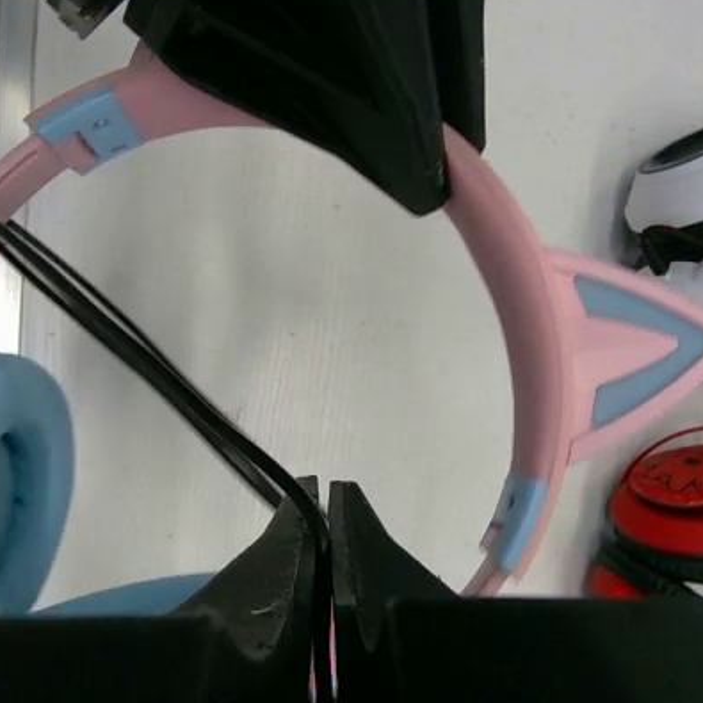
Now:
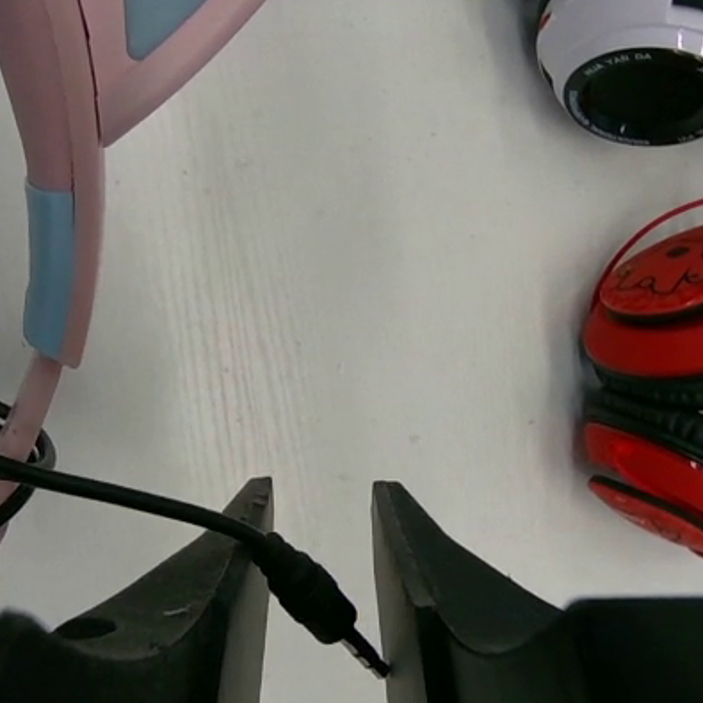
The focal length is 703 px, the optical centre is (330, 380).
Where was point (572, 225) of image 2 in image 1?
hidden
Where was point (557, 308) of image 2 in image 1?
[597, 474]
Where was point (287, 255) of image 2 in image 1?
[415, 393]
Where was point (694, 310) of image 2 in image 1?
[694, 508]
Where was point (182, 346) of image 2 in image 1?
[328, 438]
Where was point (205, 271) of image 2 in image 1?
[358, 391]
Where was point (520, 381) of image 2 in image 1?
[556, 521]
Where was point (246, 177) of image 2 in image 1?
[402, 334]
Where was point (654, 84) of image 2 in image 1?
hidden
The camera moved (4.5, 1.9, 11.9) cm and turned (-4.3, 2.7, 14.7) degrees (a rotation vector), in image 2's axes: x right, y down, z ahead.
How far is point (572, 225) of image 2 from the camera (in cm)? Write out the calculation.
Match in image 1: hidden, so can't triangulate
Depth by eye ~ 33.8 cm
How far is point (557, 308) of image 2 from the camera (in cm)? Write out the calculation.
Match in image 1: (597, 474)
Lens distortion: small
With the camera's turn undone = (597, 474) rotated by (4.3, -2.7, -14.7) degrees = (567, 355)
Parallax in y = 355 - 308 = 47 px
Pixels from centre = 355 - 380 = -25 px
Depth = (focal length * move down - pixels from centre * move ahead) / parallax = (703 * 1.9 - (-25) * 11.9) / 47 = (1335.7 - (-297.5)) / 47 = 1633.2 / 47 = 34.7 cm
